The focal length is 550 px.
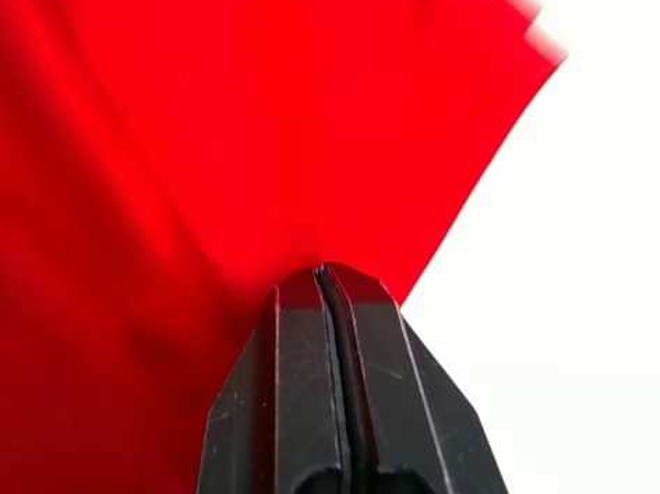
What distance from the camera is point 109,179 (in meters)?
0.09

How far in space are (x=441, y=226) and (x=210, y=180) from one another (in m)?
0.05

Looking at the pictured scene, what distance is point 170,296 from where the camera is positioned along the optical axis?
0.09m

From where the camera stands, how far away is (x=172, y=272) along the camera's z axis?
3.48 inches

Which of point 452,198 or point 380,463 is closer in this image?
point 380,463

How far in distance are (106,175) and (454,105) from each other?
0.07m

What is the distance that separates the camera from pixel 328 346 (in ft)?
0.23

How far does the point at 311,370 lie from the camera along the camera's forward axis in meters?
0.07

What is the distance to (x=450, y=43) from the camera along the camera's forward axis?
0.12 m

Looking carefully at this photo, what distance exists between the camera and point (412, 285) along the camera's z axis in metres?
0.10

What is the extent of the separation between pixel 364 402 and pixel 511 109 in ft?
0.27

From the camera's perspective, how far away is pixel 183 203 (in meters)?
0.09

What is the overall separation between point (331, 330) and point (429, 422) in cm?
1.7

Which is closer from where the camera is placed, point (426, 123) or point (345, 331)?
point (345, 331)

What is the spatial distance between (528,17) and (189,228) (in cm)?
9.9

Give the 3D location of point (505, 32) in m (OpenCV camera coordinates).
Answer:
(0.040, -0.049, 0.126)

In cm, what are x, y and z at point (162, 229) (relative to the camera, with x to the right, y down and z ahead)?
(-2.8, -0.3, 8.9)

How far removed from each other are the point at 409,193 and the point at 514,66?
43mm

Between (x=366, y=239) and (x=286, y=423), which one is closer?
(x=286, y=423)

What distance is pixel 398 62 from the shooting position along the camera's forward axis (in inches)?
4.52

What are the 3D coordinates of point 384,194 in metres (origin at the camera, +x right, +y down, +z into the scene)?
(0.010, -0.010, 0.106)
